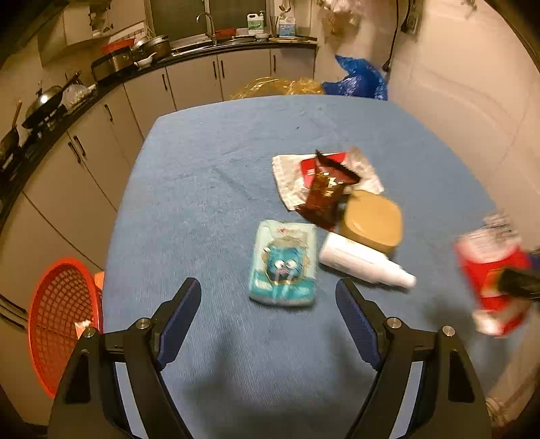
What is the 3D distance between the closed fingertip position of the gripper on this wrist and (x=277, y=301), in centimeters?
3.9

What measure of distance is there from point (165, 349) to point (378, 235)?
18.7 centimetres

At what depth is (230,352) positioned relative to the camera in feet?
0.477

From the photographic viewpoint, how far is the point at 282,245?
18.2 centimetres

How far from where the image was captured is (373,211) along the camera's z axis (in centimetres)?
19.2

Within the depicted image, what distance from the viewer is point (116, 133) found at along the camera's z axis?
0.996 metres

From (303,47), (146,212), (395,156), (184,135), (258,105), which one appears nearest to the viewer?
(146,212)

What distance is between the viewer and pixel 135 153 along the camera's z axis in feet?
4.231

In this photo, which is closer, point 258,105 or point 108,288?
point 108,288

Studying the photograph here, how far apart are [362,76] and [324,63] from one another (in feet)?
2.108

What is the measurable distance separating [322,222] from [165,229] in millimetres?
178

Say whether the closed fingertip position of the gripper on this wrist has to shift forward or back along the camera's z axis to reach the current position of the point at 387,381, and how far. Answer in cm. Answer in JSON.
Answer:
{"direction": "back", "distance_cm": 8.7}

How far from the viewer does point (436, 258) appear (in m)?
0.189

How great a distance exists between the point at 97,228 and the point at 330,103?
115.0 cm

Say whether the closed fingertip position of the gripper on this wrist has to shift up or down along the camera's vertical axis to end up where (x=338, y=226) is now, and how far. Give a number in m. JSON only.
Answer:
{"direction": "up", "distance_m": 0.033}

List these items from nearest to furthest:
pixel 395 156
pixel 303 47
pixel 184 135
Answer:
pixel 395 156, pixel 184 135, pixel 303 47

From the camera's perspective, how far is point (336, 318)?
6.35 inches

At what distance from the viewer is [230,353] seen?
0.145m

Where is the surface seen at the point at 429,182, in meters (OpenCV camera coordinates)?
(0.274, -0.072, 0.270)

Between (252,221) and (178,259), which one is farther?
(252,221)

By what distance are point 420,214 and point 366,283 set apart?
143 millimetres

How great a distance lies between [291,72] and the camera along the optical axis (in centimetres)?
123.4

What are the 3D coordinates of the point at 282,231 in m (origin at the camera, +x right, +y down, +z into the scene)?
(0.013, 0.006, 0.192)

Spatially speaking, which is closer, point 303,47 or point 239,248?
point 239,248

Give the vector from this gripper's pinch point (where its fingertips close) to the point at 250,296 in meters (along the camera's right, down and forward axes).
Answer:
(-0.014, 0.024, 0.033)

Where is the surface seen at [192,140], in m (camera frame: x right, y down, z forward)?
(-0.135, -0.150, 0.330)

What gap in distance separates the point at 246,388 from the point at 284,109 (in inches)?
18.36
